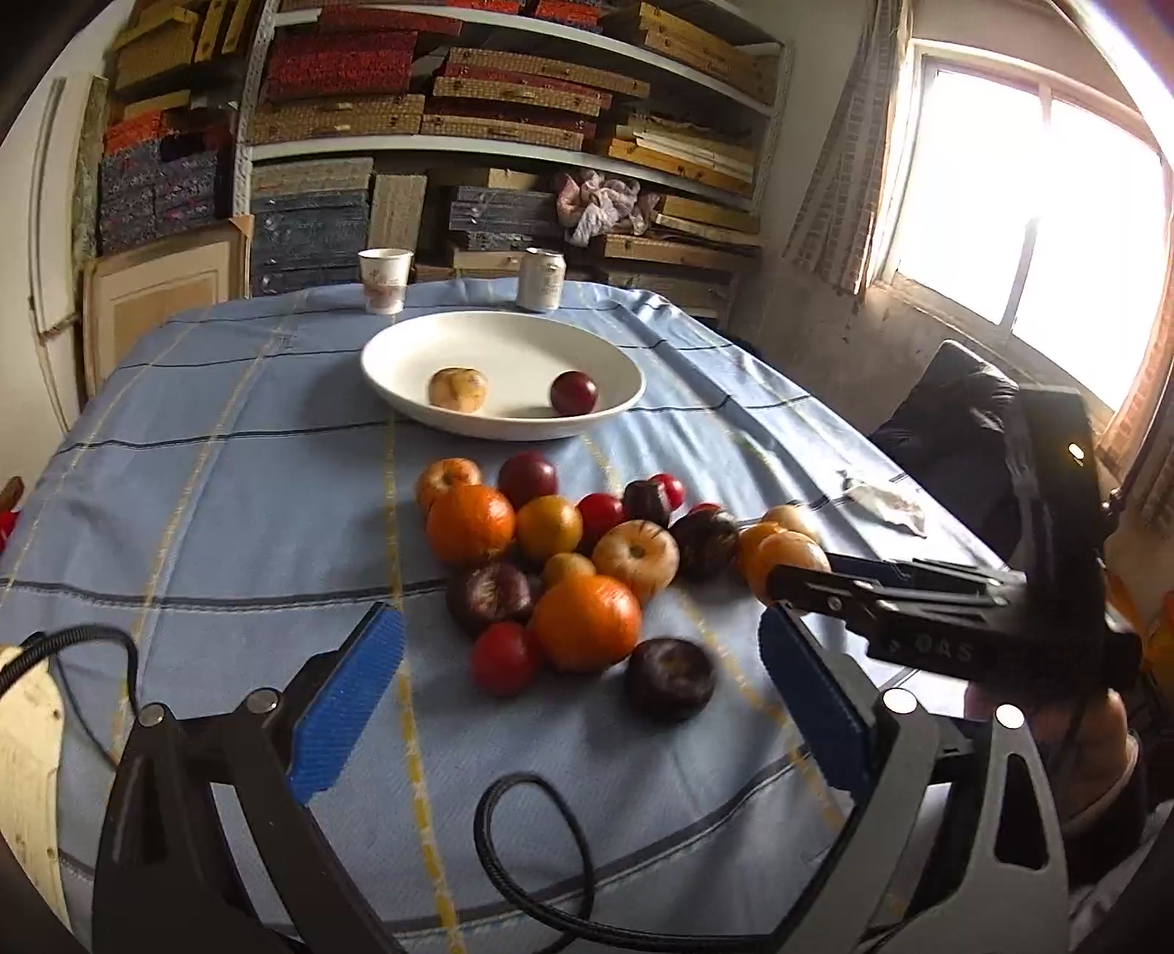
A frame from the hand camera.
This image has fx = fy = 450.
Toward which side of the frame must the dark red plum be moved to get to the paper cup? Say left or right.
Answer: left
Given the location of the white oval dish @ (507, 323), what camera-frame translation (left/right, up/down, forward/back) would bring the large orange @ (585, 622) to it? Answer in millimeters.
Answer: 85 mm left; 237 mm up; 308 mm forward
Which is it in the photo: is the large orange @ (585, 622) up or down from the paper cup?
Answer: down
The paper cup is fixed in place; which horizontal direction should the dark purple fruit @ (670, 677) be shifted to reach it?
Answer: left
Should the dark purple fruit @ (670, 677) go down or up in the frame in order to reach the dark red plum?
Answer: up
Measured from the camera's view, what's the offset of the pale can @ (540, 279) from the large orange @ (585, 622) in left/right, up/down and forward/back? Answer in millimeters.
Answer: 60 mm left; 346 mm up; 419 mm forward
